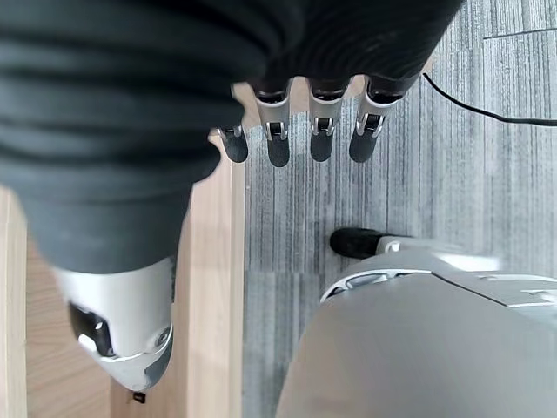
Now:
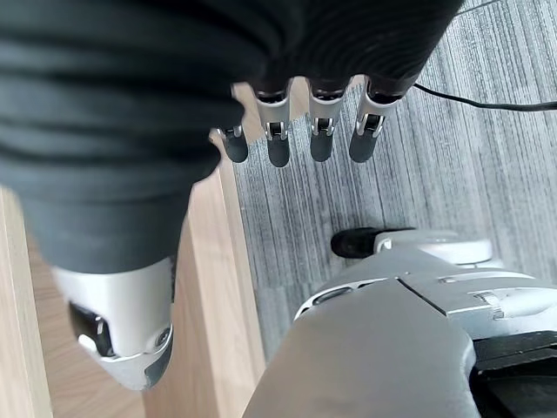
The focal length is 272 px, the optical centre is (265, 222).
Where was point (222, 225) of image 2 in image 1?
[225, 200]
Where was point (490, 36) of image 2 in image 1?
[524, 64]
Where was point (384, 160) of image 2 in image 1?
[398, 166]
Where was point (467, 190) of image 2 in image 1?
[473, 210]
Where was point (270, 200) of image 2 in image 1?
[277, 184]
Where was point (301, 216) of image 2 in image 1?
[305, 206]
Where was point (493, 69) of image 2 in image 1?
[522, 97]
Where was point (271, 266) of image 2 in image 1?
[265, 250]
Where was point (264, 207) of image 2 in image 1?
[269, 190]
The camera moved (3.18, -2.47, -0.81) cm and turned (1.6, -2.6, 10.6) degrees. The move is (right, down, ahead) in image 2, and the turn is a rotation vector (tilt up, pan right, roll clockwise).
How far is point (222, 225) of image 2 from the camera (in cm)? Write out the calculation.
In image 1: (225, 200)
Lens distortion: small
With the camera's turn undone = (225, 200) rotated by (-1.6, 2.6, -10.6) degrees = (235, 214)
Shift in x = 235 - 222 = 13 px
Pixels from centre = 235 - 265 = -30 px
Depth = (focal length * move right - pixels from centre * move ahead) / shift = (272 * 3.18 - (-30) * (-0.81)) / 13 = (864.96 - 24.3) / 13 = 840.66 / 13 = 64.7 cm
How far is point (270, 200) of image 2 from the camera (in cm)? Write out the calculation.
In image 1: (277, 184)
Lens distortion: small
With the camera's turn undone = (277, 184) rotated by (-1.6, 2.6, -10.6) degrees = (283, 189)
Shift in x = 283 - 270 = 13 px
Pixels from centre = 283 - 265 = 18 px
Depth = (focal length * move right - pixels from centre * move ahead) / shift = (272 * 3.18 - 18 * (-0.81)) / 13 = (864.96 - (-14.58)) / 13 = 879.54 / 13 = 67.7 cm
